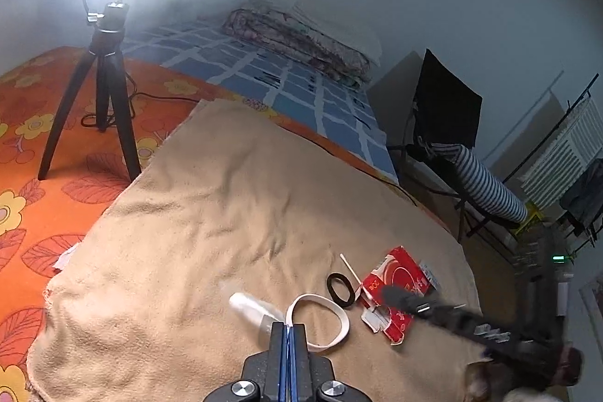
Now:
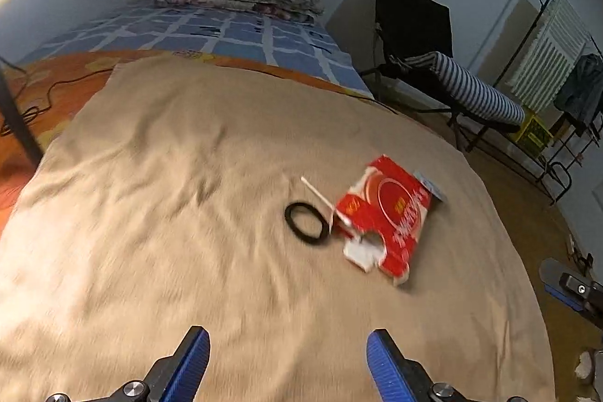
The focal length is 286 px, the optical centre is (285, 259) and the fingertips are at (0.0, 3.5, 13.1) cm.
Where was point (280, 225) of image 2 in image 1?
[323, 288]
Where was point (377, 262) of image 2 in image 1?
[383, 328]
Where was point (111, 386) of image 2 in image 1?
[194, 383]
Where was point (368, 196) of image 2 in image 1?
[385, 278]
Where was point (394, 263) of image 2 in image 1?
[394, 331]
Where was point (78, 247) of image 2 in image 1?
[174, 268]
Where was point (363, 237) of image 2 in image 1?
[376, 308]
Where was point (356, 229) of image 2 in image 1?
[373, 302]
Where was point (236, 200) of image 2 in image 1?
[295, 262]
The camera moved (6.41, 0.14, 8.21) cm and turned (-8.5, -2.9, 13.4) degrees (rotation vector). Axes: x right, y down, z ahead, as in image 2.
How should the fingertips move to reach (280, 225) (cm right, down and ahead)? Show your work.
In image 1: (323, 288)
Lens distortion: small
Without the rotation = (323, 288) rotated by (8.5, 2.9, -13.4) degrees = (338, 235)
Disparity in x = 338 − 280 = 58 px
Pixels from centre = 338 − 285 = 53 px
Depth = (focal length × move right − pixels from centre × move ahead) ÷ disparity = (286 × 6.41 − 53 × 8.21) ÷ 58 = (1833.26 − 435.13) ÷ 58 = 1398.13 ÷ 58 = 24.1 cm
Right of the camera = (x − centre x) × depth ÷ focal length = (280 − 285) × 24.1 ÷ 286 = -0.4 cm
Down from the camera = (y − centre y) × depth ÷ focal length = (225 − 259) × 24.1 ÷ 286 = -2.9 cm
From the fingertips = (right, down, depth) − fingertips = (-0.4, -2.9, 24.1) − (0.0, 3.5, 13.1) = (-0.4, -6.4, 11.0) cm
Between the fingers? no
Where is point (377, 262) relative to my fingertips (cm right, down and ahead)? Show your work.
In image 1: (383, 328)
Lens distortion: too large to triangulate
Estimated depth ≈ 23.8 cm
Right of the camera ≈ 8.0 cm
Down from the camera ≈ 0.2 cm
From the fingertips = (right, down, depth) − fingertips = (8.0, 0.2, 23.8) − (0.0, 3.5, 13.1) = (8.0, -3.3, 10.7) cm
Between the fingers? no
